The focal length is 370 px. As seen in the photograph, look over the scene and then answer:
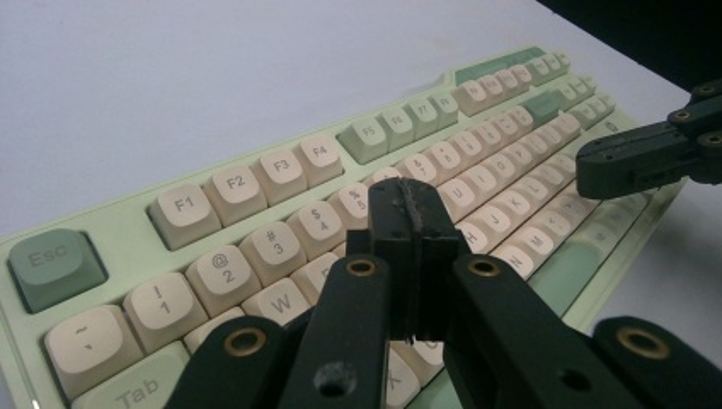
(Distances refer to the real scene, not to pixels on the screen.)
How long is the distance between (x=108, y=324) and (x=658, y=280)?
0.266m

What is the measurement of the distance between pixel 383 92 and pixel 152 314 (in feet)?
0.686

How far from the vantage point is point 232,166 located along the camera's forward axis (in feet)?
0.446

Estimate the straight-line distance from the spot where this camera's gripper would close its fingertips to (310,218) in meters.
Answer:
0.037

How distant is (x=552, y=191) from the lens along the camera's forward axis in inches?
7.62

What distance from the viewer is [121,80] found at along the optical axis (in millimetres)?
206

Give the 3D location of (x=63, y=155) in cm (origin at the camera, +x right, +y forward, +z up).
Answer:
(-13.6, 16.8, 2.2)

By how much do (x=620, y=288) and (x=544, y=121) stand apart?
0.106 m

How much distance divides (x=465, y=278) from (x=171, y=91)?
0.207 meters

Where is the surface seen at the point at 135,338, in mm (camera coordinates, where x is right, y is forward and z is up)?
(-64, 105, -38)

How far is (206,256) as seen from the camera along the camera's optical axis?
0.116 metres

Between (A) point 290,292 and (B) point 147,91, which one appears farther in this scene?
(B) point 147,91

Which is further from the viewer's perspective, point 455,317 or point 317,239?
point 317,239

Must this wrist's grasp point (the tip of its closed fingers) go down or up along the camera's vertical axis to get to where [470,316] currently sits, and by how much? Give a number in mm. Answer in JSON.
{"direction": "down", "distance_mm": 17}

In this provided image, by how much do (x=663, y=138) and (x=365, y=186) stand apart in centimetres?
12.7

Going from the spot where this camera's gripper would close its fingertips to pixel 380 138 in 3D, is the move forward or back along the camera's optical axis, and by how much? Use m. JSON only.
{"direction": "forward", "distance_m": 0.058}

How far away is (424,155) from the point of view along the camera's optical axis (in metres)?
0.173

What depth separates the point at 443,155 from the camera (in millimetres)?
177

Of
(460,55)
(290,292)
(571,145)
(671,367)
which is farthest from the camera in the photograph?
(460,55)

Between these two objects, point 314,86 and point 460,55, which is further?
point 460,55

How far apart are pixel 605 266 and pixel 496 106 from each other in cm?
11.1

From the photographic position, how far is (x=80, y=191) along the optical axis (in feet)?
0.521

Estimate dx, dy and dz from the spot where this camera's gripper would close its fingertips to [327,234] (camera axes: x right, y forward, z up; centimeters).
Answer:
(-2.2, 2.3, -0.9)

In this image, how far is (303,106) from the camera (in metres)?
0.232

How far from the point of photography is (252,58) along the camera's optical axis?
25.0cm

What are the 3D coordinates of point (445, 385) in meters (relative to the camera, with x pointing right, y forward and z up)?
(0.027, 0.117, -0.058)

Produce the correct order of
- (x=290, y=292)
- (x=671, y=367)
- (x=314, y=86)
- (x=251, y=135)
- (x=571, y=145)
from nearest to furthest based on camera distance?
(x=671, y=367), (x=290, y=292), (x=251, y=135), (x=571, y=145), (x=314, y=86)
